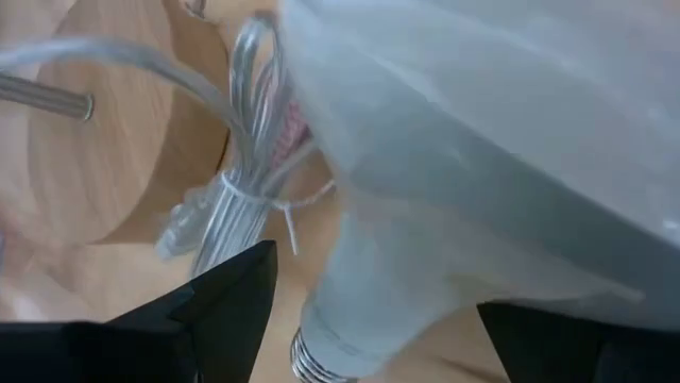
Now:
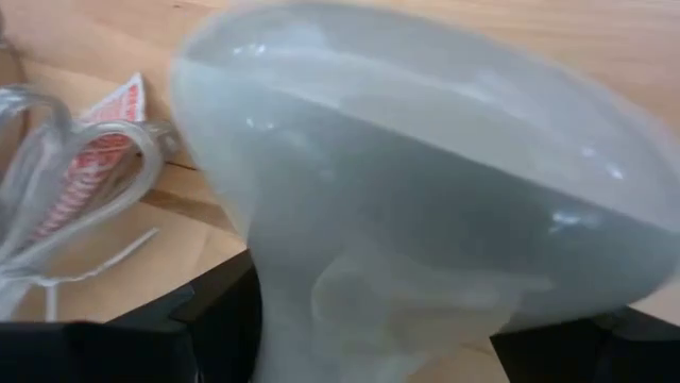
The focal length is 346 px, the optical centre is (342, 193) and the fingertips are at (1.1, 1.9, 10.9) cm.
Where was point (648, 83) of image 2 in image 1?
out of view
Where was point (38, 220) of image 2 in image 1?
[274, 148]
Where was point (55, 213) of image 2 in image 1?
[284, 142]
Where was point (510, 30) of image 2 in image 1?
out of view
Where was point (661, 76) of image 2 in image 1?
out of view
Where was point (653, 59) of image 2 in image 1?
out of view
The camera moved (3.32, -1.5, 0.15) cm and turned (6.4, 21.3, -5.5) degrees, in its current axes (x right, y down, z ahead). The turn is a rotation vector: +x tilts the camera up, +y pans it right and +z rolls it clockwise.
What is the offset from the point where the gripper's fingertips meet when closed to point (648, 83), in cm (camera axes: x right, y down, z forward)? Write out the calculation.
Match in image 1: out of view, so can't triangulate
Depth by eye ≈ 9.2 cm
Right of the camera ≈ 8.3 cm
Down from the camera ≈ -3.0 cm
From the fingertips = (right, down, depth) − fingertips = (8.3, -3.0, 9.2) − (1.1, 1.9, 10.9) = (7.2, -4.9, -1.7) cm
Would closing now pinch that exact spot? no
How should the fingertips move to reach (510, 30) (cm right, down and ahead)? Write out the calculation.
Match in image 1: out of view, so can't triangulate
Depth by eye ≈ 10.2 cm
Right of the camera = (x − centre x) × depth / focal length = (510 − 342) × 10.2 / 346 = 5.0 cm
Down from the camera = (y − centre y) × depth / focal length = (30 − 193) × 10.2 / 346 = -4.8 cm
From the fingertips = (right, down, depth) − fingertips = (5.0, -4.8, 10.2) − (1.1, 1.9, 10.9) = (3.9, -6.7, -0.7) cm
Would closing now pinch that exact spot? no
